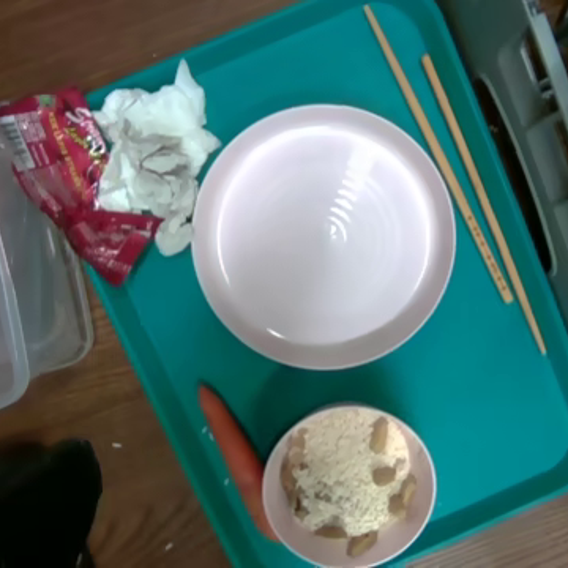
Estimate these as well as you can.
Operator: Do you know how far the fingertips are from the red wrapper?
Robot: ~32.8 cm
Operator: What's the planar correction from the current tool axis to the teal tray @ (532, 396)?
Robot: right: 14.8 cm / down: 18.3 cm
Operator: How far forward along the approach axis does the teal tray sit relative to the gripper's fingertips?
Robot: ~25.2 cm
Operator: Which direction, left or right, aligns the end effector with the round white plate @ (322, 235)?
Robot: left
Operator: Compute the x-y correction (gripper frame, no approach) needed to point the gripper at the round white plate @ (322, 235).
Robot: left: 1.5 cm / down: 6.2 cm
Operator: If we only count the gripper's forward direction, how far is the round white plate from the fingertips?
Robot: ~28.5 cm
